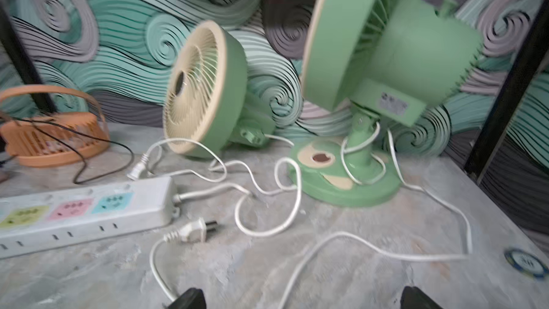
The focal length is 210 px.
Query: Which way to the power strip seen at column 82, row 212 from the tool tip, left or right?
Result: Left.
Query: would 30 cm of forward travel leave the gripper short of the power strip seen at column 82, row 212
Result: No.
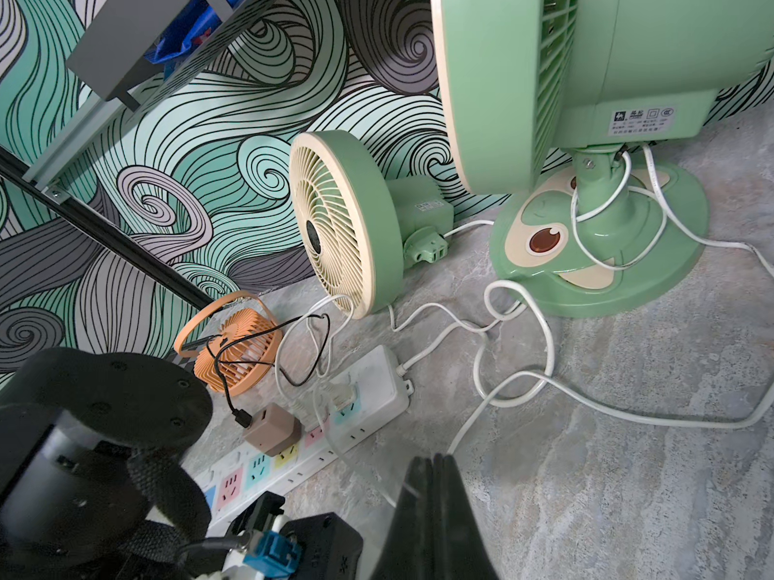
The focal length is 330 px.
Query: Which way to the white power strip seen at column 301, row 455 from the tool tip, left or right?
Result: Left.
Query: would 10 cm of forward travel leave the gripper short of the pinkish adapter seen at column 270, row 427
Result: Yes.
